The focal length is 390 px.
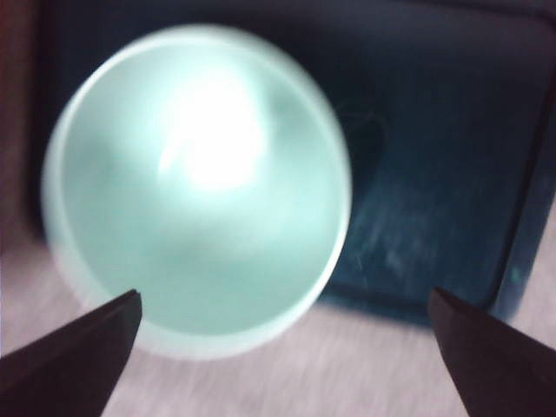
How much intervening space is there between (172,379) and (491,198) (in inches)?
7.92

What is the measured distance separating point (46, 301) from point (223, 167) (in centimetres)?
14.2

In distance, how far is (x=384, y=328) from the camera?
210 millimetres

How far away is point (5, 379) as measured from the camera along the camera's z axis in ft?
0.243

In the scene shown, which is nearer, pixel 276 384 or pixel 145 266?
pixel 145 266

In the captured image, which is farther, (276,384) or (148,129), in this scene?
(276,384)

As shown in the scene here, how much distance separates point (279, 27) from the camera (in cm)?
18.9

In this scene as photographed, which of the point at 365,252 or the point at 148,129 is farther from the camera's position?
the point at 365,252

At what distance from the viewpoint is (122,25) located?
200 millimetres

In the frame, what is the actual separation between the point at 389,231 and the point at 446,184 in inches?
1.38

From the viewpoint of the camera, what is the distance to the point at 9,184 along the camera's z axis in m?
0.228

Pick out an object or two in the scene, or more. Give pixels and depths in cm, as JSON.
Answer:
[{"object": "dark plate", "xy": [434, 174], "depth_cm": 18.9}, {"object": "mint-teal bowl", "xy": [195, 187], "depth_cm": 19.9}]

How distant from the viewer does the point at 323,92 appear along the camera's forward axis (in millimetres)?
191

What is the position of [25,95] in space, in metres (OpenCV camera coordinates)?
(-0.143, -0.062, 0.217)

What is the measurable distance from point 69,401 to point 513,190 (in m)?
0.191

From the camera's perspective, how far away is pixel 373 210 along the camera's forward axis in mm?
197

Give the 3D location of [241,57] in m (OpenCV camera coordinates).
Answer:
(-0.016, -0.054, 0.141)

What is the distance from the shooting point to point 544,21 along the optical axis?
17.1 centimetres
